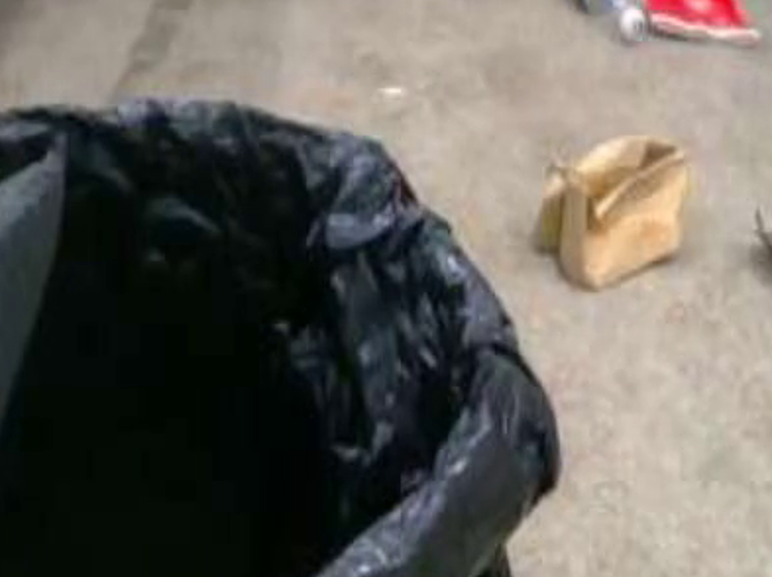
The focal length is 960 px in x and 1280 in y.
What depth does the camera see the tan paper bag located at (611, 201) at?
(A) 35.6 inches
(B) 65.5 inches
(A) 35.6 inches
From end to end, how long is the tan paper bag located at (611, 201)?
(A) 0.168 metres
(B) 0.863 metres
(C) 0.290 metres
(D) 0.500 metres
(A) 0.168 metres
